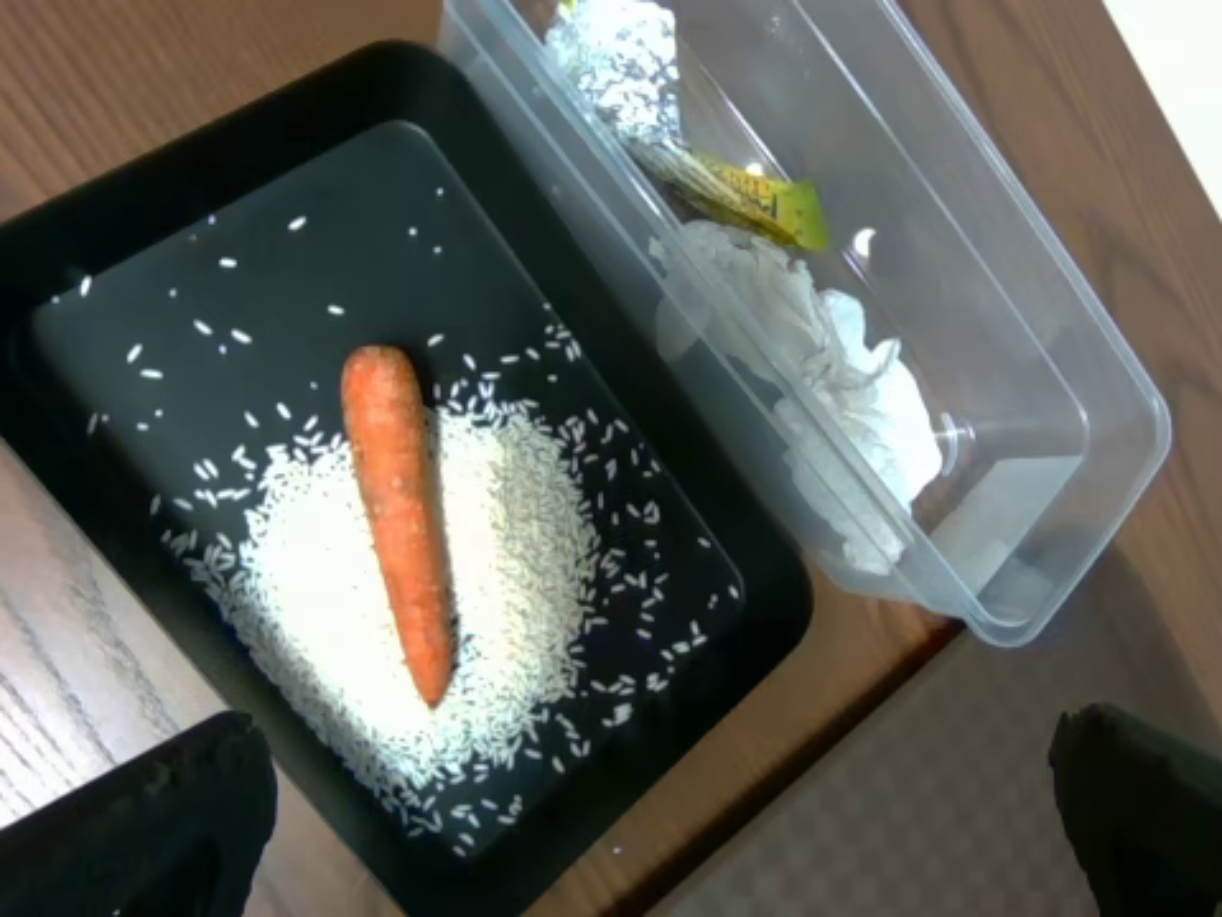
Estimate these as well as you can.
<question>Need to know how long the carrot is before moving on.</question>
<answer>Looks like 5.0 in.</answer>
<question>How wide do my fingers need to spread to hold the carrot?</question>
<answer>Probably around 0.9 in.</answer>
